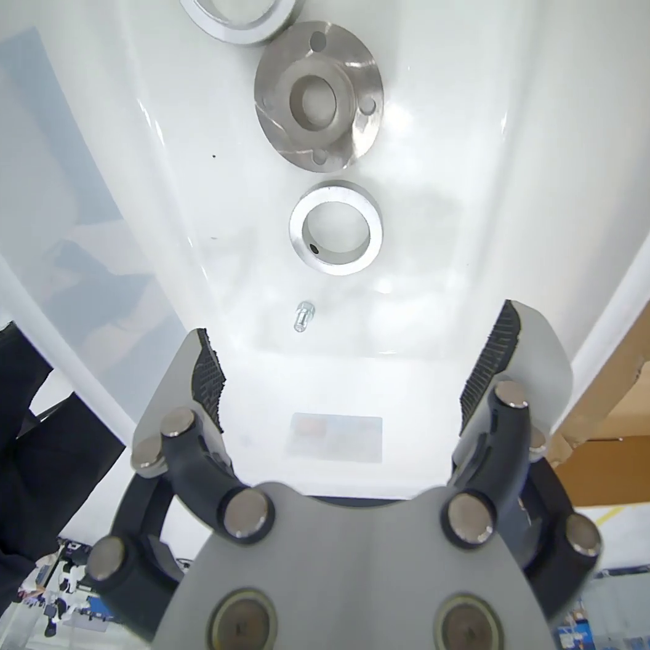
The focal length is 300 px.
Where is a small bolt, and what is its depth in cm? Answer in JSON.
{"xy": [302, 316], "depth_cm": 20.4}
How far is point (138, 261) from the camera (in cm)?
18.3
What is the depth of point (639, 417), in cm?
27.1
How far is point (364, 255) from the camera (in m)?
0.168
